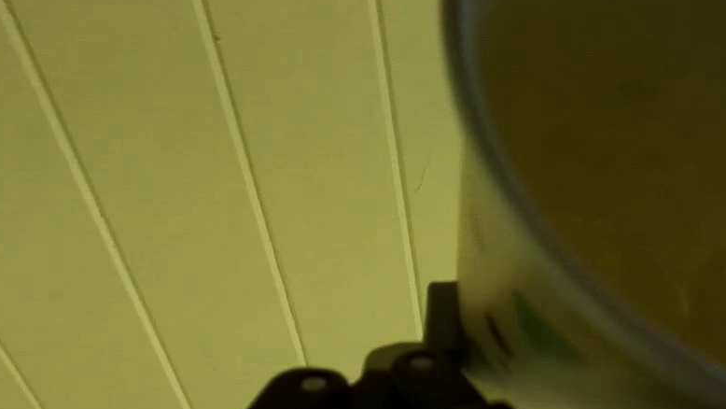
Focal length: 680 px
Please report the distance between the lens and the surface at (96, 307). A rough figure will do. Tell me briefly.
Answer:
The camera is separated from the surface at (96, 307) by 0.43 meters.
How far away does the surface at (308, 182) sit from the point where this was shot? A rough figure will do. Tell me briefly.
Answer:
In this image, the depth of the surface at (308, 182) is roughly 0.39 meters.
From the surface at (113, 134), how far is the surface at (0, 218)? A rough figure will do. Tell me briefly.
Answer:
As the crow flies, the surface at (113, 134) to the surface at (0, 218) is 0.08 meters.
